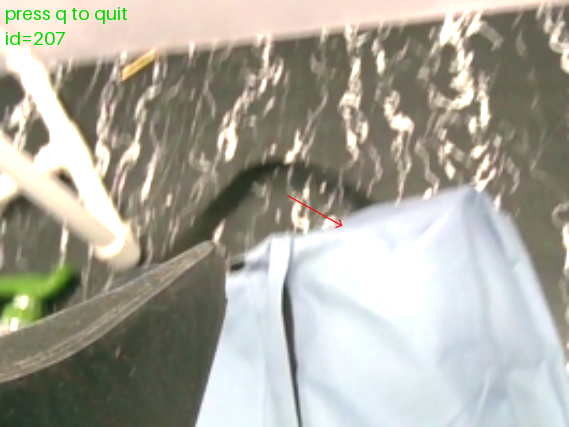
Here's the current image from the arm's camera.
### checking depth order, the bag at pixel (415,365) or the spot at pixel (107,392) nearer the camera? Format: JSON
{"estimate": "spot at pixel (107,392)"}

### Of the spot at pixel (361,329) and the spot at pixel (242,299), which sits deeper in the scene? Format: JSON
{"estimate": "spot at pixel (242,299)"}

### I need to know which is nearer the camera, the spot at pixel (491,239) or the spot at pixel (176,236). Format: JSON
{"estimate": "spot at pixel (491,239)"}

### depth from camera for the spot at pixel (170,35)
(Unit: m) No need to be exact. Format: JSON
{"estimate_m": 0.90}

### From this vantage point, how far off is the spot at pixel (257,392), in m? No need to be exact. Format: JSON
{"estimate_m": 0.47}

